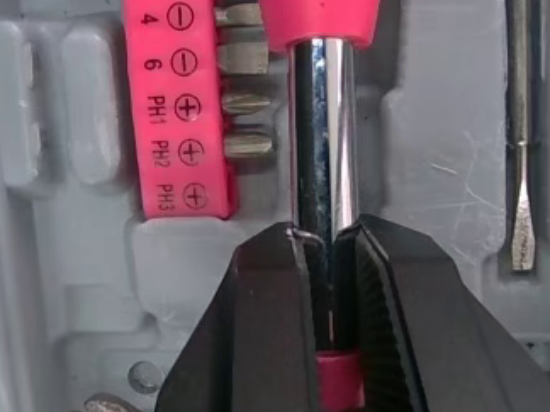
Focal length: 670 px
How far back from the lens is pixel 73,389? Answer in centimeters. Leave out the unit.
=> 14.0
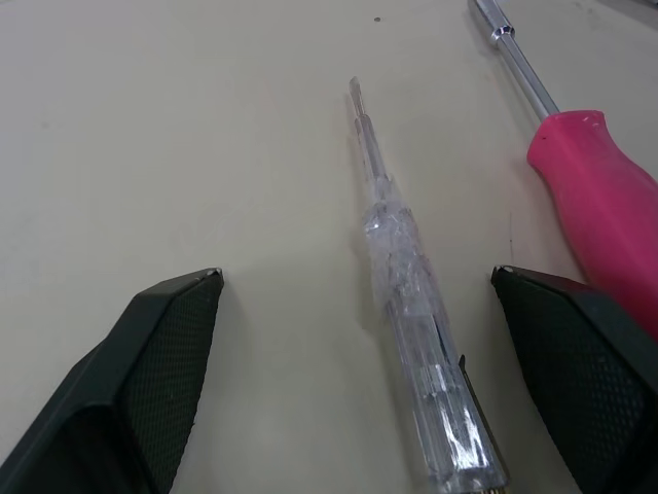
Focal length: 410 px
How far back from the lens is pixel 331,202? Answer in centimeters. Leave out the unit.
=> 11.3
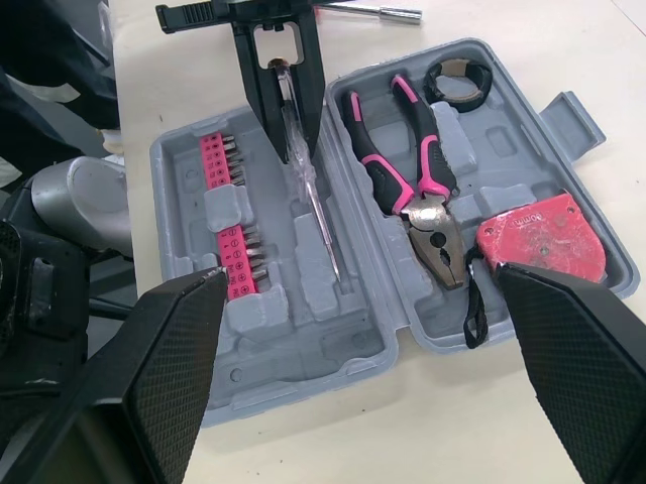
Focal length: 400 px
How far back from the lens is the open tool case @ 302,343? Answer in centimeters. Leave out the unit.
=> 22.1
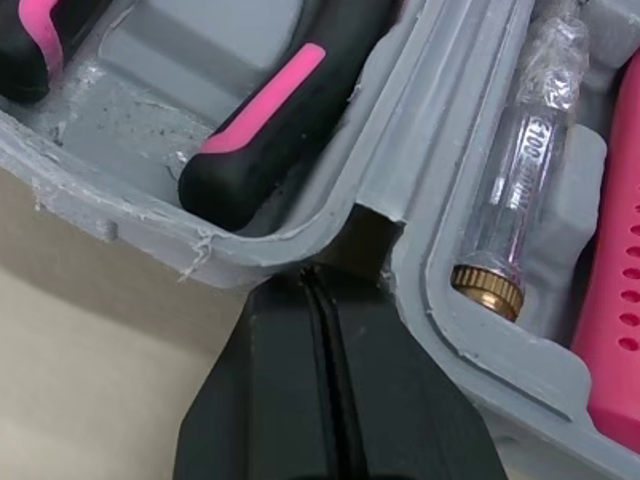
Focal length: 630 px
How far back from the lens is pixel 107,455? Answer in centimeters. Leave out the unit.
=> 8.2
